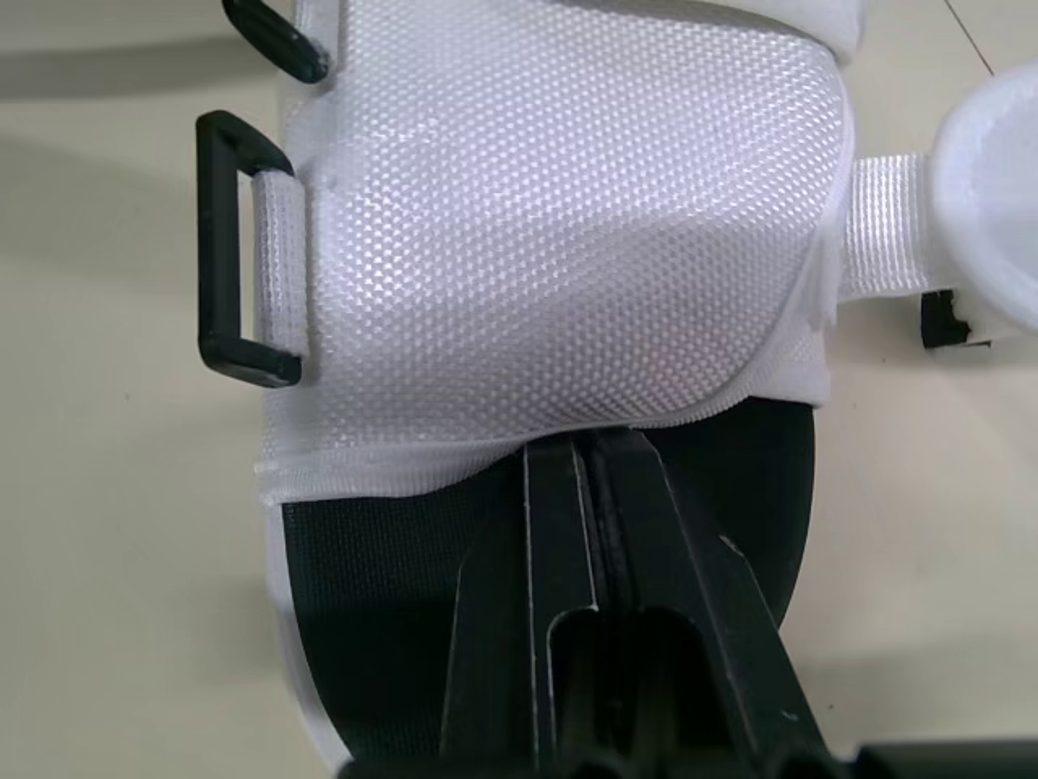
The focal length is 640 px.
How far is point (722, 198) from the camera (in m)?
0.089
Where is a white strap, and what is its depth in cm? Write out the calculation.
Position in the image: (279, 195)
Edges: (279, 171), (281, 347)
Span in the image = √((281 − 279)² + (347 − 171)²) = 176 px
Real span ≈ 2.3 cm
Distance from the camera = focal length × real span ÷ span in the image = 640 × 2.3 ÷ 176 = 8.4 cm
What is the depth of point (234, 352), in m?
0.071
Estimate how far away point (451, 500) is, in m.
0.093
